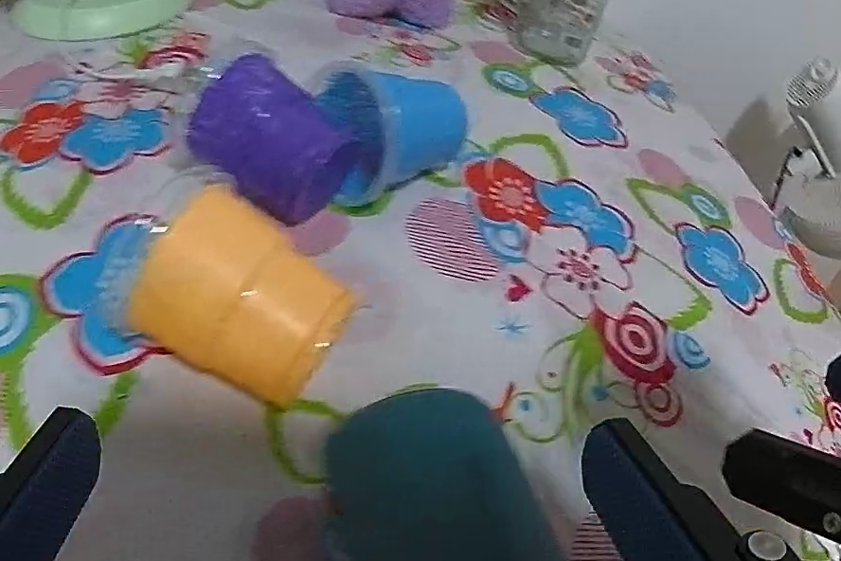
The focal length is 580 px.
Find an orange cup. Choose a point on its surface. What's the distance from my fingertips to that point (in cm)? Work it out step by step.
Where the fingertips would meet: at (336, 398), depth ≈ 13.1 cm
Orange cup: at (238, 306), depth ≈ 19.7 cm
Ahead = object depth - fingertip depth = 19.7 - 13.1 = 6.6 cm
Right of the fingertips ≈ -3.4 cm
Down from the fingertips ≈ -1.4 cm
Distance = sqrt(ahead^2 + right^2 + down^2) = sqrt(6.6^2 + (-3.4)^2 + (-1.4)^2) = 7.6 cm
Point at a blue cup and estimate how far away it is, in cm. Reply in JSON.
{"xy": [397, 129], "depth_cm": 28.5}
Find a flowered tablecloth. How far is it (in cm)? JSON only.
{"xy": [569, 248], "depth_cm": 32.4}
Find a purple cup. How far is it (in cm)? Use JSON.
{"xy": [265, 139], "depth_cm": 27.4}
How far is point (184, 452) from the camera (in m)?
0.209
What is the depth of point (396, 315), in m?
0.272
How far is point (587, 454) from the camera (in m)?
0.107
